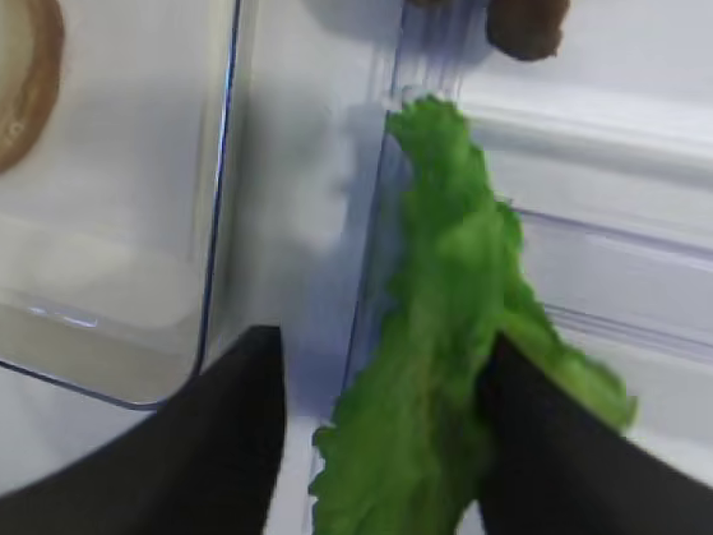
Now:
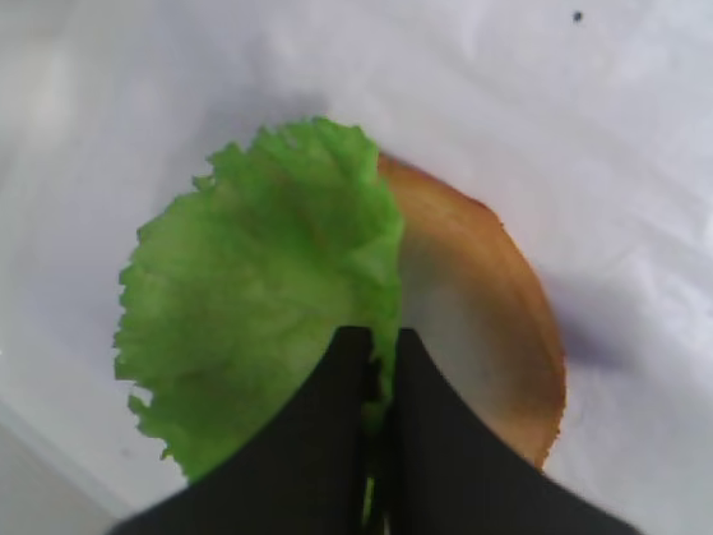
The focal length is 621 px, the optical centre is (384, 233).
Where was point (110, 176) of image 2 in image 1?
out of view
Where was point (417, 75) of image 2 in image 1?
out of view
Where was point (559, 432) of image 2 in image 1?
[81, 35]
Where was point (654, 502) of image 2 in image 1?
[148, 51]
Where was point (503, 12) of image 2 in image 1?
out of view
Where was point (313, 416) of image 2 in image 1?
on the gripper
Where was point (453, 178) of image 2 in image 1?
out of view
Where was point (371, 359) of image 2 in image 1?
on the gripper
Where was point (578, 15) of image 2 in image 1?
out of view
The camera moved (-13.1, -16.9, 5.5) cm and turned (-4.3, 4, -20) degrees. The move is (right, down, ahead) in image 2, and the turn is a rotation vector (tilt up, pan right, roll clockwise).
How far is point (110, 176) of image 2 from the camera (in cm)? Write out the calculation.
Same point in image 1: out of view, so can't triangulate
Estimated depth ≈ 17.4 cm
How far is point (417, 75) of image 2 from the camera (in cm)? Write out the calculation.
Same point in image 1: out of view, so can't triangulate
Estimated depth ≈ 14.6 cm
